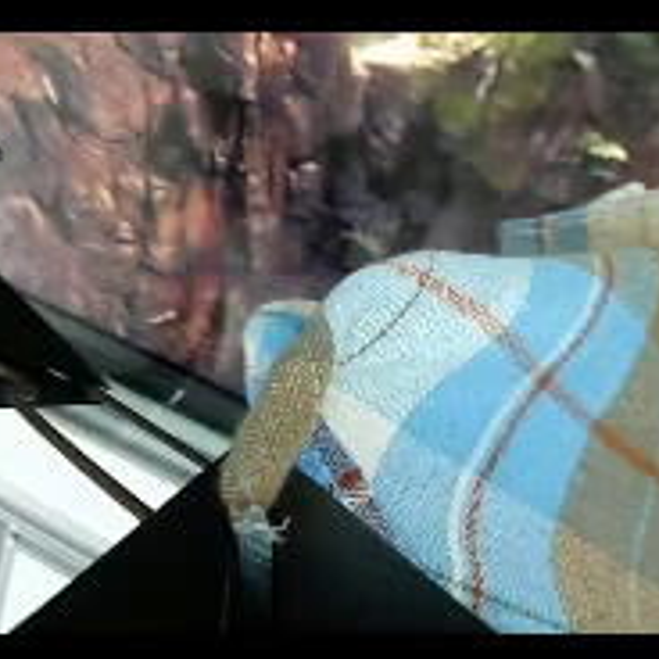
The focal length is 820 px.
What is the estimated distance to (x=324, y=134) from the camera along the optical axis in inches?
18.08

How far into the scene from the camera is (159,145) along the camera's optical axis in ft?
1.610

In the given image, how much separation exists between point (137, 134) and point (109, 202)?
0.047 m

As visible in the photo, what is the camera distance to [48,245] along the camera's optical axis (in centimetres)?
53.1

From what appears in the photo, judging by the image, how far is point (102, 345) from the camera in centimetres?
53.3

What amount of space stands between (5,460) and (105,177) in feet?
0.759

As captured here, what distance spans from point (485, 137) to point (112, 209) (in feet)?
0.748

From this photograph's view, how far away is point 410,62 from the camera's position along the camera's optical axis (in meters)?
0.439

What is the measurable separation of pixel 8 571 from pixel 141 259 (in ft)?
0.862

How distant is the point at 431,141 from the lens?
0.444 m

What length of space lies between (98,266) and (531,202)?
267 mm

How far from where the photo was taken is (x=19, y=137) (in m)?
0.522

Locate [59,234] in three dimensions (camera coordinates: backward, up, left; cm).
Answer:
(-52.6, 6.2, 17.6)

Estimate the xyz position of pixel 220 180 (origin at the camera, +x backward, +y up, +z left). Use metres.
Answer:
(-0.483, 0.087, 0.064)

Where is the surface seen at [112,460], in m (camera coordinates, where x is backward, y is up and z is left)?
(-0.553, -0.090, 0.150)

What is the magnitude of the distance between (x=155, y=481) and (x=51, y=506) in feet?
0.312

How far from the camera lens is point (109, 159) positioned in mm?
503

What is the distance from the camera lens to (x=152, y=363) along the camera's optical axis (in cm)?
52.2
